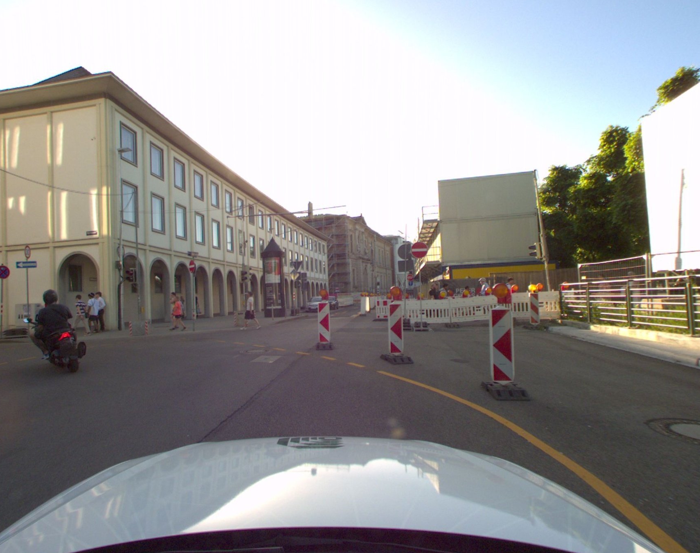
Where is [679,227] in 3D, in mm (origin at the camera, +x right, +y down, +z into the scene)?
(9362, -1367, 12713)

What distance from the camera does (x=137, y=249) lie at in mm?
19761

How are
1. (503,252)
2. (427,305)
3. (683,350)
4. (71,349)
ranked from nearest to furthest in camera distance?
(71,349) < (683,350) < (427,305) < (503,252)

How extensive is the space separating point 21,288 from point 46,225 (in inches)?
132

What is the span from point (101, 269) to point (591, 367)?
739 inches

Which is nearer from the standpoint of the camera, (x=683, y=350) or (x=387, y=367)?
(x=387, y=367)

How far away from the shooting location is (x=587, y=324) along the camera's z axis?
41.9ft

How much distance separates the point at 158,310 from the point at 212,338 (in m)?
16.6

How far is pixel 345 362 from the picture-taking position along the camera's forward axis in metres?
8.17

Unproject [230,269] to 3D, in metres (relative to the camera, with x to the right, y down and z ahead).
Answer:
(-10.04, -0.57, 31.97)

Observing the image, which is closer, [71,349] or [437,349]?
[71,349]

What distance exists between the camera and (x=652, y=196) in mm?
13790

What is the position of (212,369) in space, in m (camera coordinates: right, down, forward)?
(-2.74, 1.82, 7.50)

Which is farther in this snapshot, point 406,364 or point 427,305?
point 427,305

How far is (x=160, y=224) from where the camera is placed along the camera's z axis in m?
22.5

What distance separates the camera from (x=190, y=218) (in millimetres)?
25713

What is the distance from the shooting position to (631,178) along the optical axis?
66.9ft

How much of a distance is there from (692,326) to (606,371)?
13.1ft

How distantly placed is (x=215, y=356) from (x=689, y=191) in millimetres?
13582

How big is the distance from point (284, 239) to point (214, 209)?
60.9ft

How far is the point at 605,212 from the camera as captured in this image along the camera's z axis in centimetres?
2586

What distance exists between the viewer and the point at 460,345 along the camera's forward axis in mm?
10498

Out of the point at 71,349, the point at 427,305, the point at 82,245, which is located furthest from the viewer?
the point at 82,245
